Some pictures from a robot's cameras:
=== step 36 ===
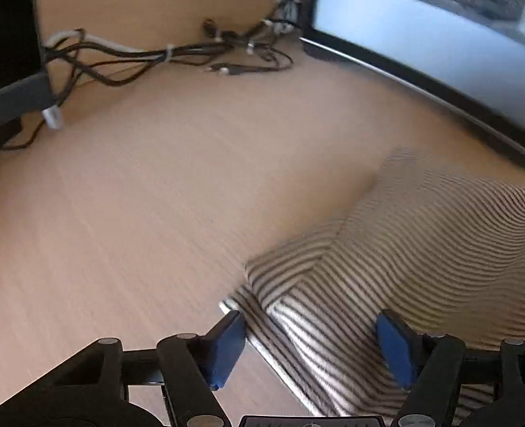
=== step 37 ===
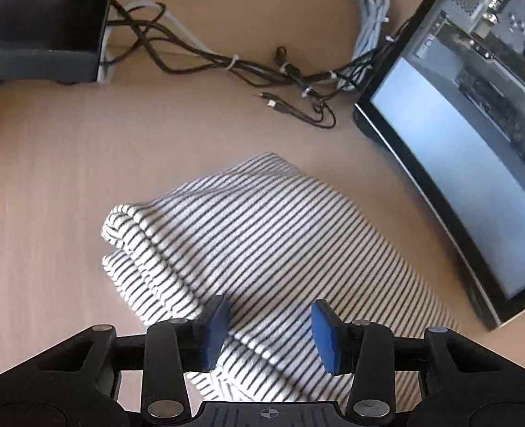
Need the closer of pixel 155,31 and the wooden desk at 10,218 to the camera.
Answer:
the wooden desk at 10,218
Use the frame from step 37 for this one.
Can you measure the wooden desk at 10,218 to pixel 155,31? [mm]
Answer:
260 mm
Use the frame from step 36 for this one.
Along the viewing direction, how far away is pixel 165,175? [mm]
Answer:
264 mm
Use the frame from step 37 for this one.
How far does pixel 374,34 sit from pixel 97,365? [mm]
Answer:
510 mm
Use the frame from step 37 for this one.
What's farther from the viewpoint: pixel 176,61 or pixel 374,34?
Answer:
pixel 374,34
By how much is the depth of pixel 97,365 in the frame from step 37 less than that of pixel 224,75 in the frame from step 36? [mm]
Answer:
329 mm
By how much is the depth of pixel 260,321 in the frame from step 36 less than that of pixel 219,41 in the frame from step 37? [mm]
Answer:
258 mm
